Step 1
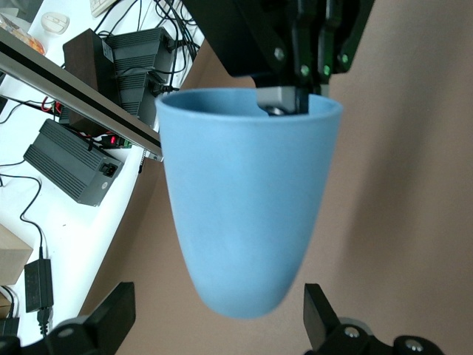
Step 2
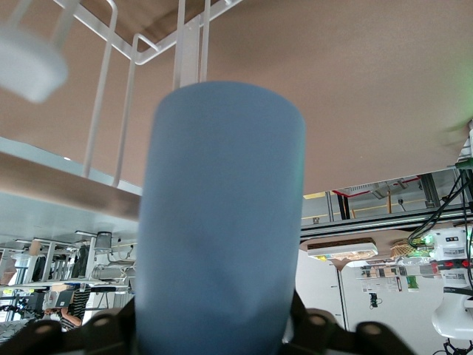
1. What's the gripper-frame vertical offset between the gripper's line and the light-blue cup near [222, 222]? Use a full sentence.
Seen from the wrist camera, the light-blue cup near [222, 222] sits off the gripper axis vertically, at 5.5 cm up.
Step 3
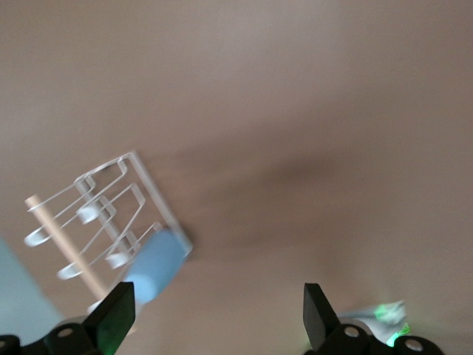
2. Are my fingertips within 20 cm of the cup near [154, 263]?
nope
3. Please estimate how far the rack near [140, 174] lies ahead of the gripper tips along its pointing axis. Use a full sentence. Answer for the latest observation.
The forward distance from the fingertips along the gripper's pointing direction to the rack near [140, 174] is 36.7 cm.
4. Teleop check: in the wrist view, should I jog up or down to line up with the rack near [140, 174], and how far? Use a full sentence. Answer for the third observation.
Viewed through the wrist-mounted camera, the rack near [140, 174] is displaced vertically from the gripper's boresight by 4.2 cm up.
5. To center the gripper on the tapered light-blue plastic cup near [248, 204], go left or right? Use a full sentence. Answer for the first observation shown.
Compared with the jaws, the tapered light-blue plastic cup near [248, 204] is off to the right.
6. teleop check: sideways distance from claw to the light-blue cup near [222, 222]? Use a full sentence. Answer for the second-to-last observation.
The left-right offset of the light-blue cup near [222, 222] with respect to the end effector is 0.5 cm to the right.
